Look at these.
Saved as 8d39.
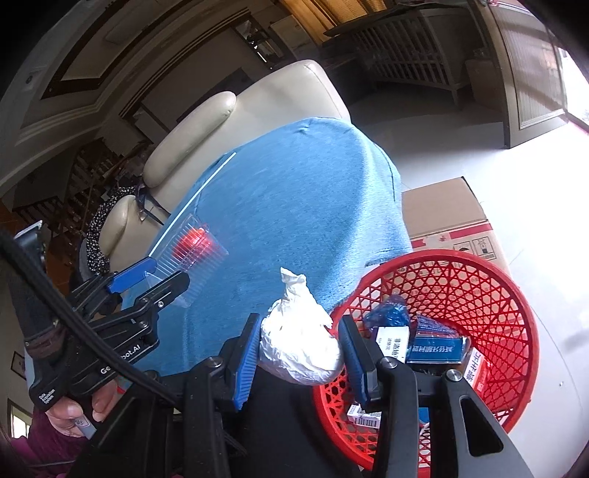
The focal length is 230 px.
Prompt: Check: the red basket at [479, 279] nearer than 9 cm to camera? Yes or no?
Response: No.

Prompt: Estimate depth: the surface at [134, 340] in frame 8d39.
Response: 11 cm.

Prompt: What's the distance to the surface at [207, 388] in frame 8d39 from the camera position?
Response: 6 cm.

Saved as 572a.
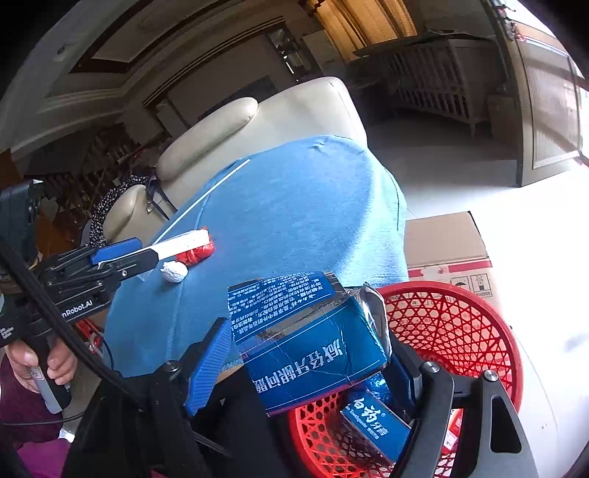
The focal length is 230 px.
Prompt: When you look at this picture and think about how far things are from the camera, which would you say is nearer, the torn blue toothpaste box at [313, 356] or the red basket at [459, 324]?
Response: The torn blue toothpaste box.

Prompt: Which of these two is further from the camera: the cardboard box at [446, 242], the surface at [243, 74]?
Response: The surface at [243, 74].

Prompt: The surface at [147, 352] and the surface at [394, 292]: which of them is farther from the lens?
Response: The surface at [147, 352].

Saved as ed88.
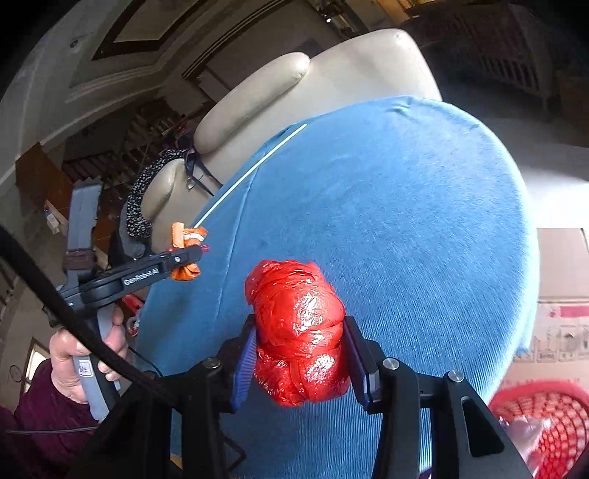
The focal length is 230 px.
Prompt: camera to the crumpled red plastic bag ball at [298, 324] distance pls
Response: 10 cm.

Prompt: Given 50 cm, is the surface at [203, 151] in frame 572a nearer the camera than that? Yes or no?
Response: No.

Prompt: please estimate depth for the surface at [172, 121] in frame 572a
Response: 359 cm.

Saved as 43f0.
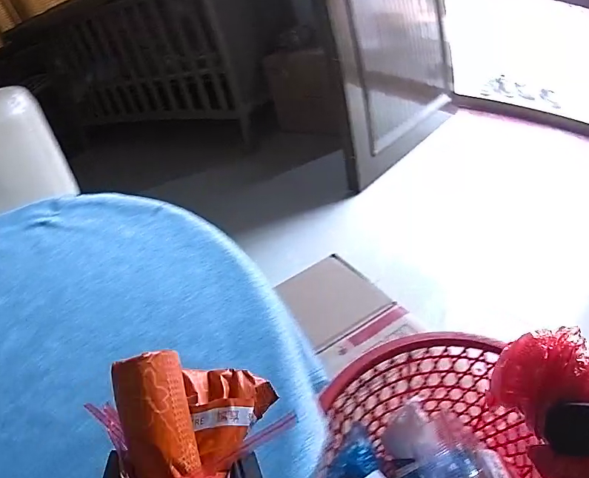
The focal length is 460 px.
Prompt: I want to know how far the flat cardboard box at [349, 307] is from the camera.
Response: 59 cm.

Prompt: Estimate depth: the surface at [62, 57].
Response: 218 cm.

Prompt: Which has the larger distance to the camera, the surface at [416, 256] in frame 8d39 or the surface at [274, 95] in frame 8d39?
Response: The surface at [274, 95] in frame 8d39.

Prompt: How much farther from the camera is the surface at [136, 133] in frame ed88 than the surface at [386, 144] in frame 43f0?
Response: 103 cm.

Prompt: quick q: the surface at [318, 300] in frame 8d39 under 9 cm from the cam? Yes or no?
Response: No.

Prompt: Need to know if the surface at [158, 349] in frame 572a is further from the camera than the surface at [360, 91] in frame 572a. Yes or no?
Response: No.

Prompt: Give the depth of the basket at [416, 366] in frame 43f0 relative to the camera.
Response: 38 cm.

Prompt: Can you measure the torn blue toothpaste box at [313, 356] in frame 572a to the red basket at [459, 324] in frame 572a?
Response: 22 cm.

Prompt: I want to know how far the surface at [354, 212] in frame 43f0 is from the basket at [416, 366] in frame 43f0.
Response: 120 cm.

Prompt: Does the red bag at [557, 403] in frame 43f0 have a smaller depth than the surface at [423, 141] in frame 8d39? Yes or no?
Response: Yes.

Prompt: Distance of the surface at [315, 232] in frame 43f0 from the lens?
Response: 149 cm.

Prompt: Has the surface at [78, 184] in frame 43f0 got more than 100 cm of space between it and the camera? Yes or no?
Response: Yes.

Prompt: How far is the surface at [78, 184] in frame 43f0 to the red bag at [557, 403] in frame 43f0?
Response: 240 cm.

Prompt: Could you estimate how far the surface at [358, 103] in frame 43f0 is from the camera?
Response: 150 cm.

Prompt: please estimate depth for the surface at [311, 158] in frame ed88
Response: 41 cm.

